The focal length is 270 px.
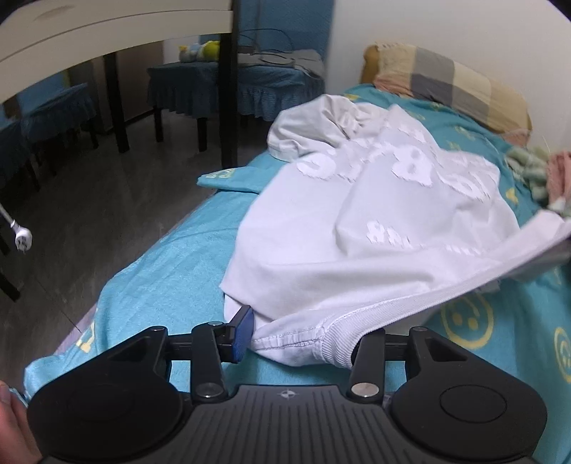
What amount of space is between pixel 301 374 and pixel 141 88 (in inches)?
74.27

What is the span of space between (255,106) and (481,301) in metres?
1.05

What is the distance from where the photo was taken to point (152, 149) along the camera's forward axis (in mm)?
1175

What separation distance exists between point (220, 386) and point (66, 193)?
4.474 feet

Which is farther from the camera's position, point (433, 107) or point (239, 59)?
point (239, 59)

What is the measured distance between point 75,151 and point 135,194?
856mm

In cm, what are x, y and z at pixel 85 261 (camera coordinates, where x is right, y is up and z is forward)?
(-65.6, -4.0, 67.8)

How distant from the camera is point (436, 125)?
60.7 centimetres

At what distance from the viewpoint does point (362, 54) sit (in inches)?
39.06

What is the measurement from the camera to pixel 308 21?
0.93 meters

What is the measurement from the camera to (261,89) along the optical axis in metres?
0.91

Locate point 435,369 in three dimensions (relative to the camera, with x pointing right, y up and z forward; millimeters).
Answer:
(42, -35, 63)

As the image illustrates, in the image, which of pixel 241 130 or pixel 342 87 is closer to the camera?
pixel 342 87

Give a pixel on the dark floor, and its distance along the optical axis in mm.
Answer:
[89,214], 824 mm

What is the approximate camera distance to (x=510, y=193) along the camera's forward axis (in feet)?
1.32

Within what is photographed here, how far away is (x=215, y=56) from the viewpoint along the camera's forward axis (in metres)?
0.91

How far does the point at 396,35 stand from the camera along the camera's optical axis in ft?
2.78

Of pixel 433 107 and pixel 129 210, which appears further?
pixel 129 210
